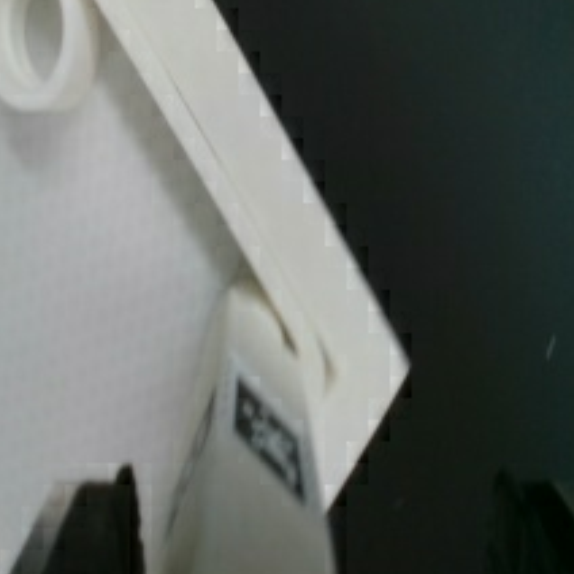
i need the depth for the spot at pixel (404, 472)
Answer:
0.205 meters
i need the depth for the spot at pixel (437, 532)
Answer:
0.211 meters
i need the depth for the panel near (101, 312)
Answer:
0.179 meters
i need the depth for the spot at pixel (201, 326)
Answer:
0.184 meters
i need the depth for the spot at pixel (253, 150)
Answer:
0.152 meters
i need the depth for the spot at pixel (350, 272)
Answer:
0.161 meters
